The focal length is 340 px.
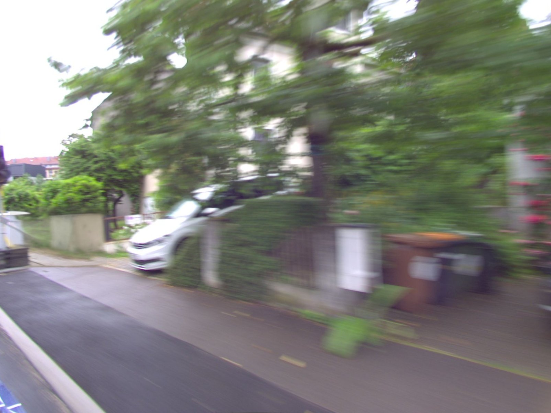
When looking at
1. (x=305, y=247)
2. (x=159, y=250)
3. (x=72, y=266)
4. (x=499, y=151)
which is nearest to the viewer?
(x=499, y=151)

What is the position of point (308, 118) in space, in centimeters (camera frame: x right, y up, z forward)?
(32, 85, 343)

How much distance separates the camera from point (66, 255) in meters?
10.3

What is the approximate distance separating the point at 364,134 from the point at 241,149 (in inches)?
80.0

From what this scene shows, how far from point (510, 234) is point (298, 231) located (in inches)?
185

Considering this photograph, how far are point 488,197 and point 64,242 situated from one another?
1122 cm

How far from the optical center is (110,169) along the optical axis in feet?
57.1

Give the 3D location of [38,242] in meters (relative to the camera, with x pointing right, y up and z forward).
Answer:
(-8.64, -1.26, 12.12)

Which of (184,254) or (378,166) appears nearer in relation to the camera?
(184,254)

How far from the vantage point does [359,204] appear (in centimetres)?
661

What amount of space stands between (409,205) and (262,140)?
4.01m

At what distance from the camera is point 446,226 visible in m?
5.61

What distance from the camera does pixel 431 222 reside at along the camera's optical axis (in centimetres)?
637

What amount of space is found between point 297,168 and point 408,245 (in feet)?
11.6

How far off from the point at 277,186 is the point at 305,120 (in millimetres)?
4430

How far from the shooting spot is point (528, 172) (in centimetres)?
730

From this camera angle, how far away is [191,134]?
14.5 ft

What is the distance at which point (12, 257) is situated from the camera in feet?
25.6

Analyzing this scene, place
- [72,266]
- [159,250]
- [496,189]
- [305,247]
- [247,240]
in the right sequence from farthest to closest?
[72,266] → [496,189] → [159,250] → [247,240] → [305,247]

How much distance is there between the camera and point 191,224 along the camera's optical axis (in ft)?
23.0

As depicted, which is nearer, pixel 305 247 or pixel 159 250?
pixel 305 247

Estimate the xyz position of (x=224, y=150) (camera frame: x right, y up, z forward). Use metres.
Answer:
(-0.74, 0.78, 4.91)

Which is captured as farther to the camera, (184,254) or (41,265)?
(41,265)
